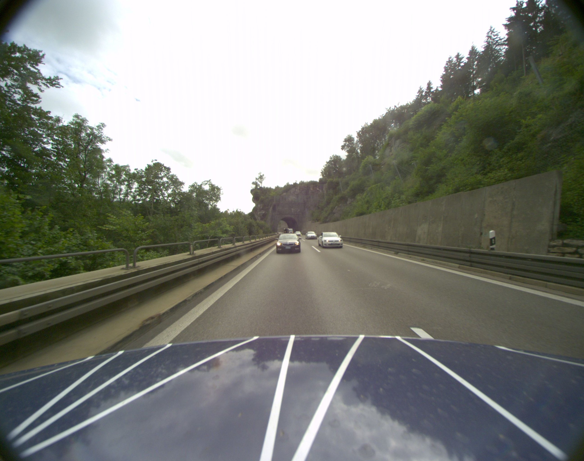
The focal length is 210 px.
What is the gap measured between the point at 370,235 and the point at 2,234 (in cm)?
1947

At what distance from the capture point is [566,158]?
7.68 metres

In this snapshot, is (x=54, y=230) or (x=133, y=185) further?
(x=133, y=185)

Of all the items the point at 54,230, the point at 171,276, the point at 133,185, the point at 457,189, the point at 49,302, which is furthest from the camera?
the point at 133,185

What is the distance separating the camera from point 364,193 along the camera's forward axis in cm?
4103

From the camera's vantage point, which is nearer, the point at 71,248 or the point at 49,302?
the point at 49,302

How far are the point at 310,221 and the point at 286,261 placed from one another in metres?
61.4

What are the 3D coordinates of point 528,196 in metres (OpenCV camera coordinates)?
(7.00, -1.09, 6.10)

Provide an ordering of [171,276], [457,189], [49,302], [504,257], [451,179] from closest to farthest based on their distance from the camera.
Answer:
[49,302], [504,257], [171,276], [457,189], [451,179]

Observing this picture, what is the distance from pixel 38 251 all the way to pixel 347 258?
12406 millimetres

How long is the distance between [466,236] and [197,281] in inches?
399

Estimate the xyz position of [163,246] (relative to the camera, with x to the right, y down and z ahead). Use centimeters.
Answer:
(-1285, 138, 2032)

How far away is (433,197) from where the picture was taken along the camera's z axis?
16089mm

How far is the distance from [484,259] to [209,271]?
9.35m

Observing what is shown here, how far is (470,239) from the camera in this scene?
313 inches

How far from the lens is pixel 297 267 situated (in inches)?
364

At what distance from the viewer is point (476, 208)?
7.84 meters

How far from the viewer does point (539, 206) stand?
5805mm

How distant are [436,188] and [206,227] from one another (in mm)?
22624

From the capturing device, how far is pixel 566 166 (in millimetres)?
7535

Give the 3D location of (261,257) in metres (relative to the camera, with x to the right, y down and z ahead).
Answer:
(-2.07, 1.62, 13.31)

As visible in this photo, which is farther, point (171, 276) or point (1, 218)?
point (1, 218)

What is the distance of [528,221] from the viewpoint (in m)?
6.03
